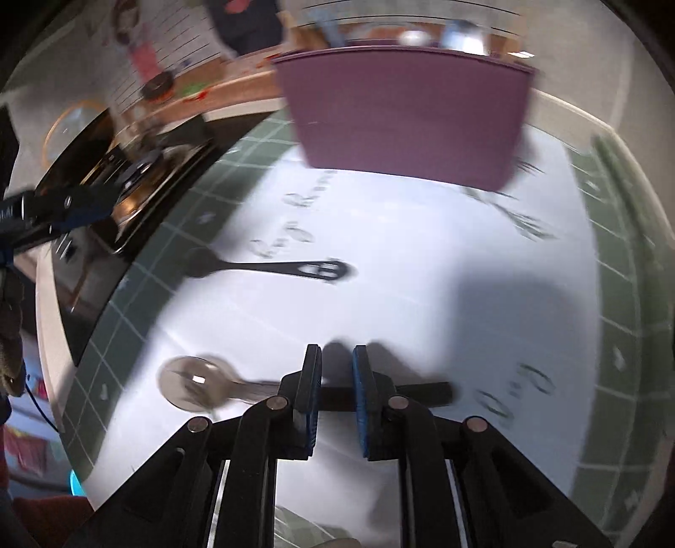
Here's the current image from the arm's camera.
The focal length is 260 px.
Would you say the black spoon located at 321,270 is behind the point at 149,229, depth-wise, from the camera's view?
Answer: Nope
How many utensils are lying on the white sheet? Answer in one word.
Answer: Two
Given 40 cm, is the point at 429,189 nearer the camera than that?
Answer: Yep
What distance is the purple utensil holder located at 405,118 from the camera at?
Answer: About 14.6 cm
Roughly how much farther back than the point at 290,401 is the point at 133,220?
Answer: About 15.1 cm
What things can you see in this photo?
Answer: There are a black gripper, a metal spoon with a dark handle, a black utensil, a box holding utensils, a white sheet with writing on it, a tiled counter and a stove.
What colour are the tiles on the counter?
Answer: The counter tiles are green.
